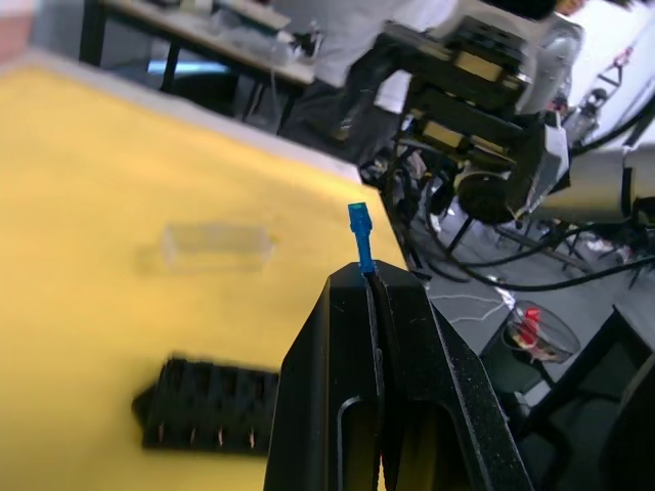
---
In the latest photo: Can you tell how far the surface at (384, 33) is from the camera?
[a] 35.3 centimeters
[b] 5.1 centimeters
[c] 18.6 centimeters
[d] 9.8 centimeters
[c]
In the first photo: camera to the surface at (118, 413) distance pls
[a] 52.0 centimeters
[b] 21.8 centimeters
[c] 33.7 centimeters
[b]
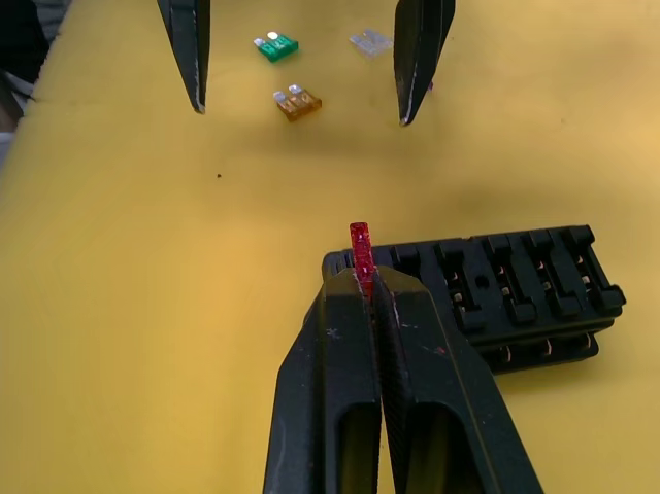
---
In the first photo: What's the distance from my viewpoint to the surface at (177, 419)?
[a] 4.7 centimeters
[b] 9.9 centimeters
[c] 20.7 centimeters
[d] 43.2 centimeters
[c]
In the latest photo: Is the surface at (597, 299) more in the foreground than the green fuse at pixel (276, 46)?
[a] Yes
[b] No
[a]
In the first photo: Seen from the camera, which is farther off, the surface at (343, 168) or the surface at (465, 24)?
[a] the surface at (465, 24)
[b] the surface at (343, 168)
[b]
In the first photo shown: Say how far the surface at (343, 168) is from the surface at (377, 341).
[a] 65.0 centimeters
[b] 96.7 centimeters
[a]
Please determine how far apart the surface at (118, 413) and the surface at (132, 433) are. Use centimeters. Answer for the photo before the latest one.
1.4 centimeters
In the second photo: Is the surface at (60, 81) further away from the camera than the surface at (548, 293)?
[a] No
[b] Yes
[b]
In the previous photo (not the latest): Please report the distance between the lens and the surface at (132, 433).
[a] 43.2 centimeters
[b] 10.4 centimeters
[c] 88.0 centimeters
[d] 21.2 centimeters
[d]
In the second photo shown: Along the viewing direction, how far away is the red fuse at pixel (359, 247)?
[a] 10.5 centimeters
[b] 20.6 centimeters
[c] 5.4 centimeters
[a]
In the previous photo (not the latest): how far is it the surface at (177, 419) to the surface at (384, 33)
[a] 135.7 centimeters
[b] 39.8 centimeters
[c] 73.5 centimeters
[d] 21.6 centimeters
[d]
